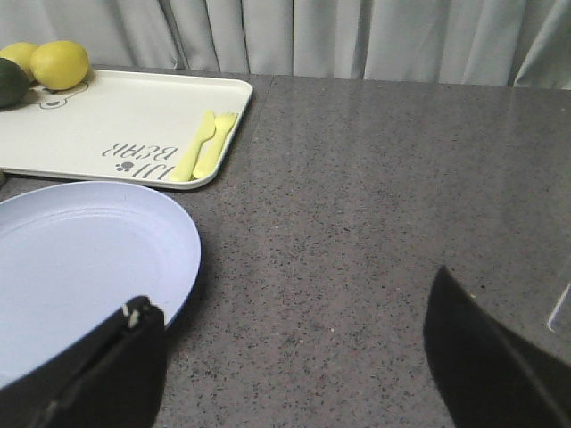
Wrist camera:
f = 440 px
* **the tray at column 117, row 125 depth (from camera) (centimeters):** 57
* **distance the tray at column 117, row 125 to point column 401, row 112 (centimeters):** 38
* **sensor-to-point column 151, row 112 distance (centimeters):** 60
* **depth to point column 93, row 173 (centimeters):** 49
* **line length point column 239, row 379 to point column 62, row 240 (centimeters):** 22
* **further back: point column 62, row 240 or point column 239, row 379:** point column 62, row 240
* **point column 93, row 173 → point column 151, row 112 length (centimeters):** 14
* **point column 216, row 318–point column 344, row 112 distance (centimeters):** 37
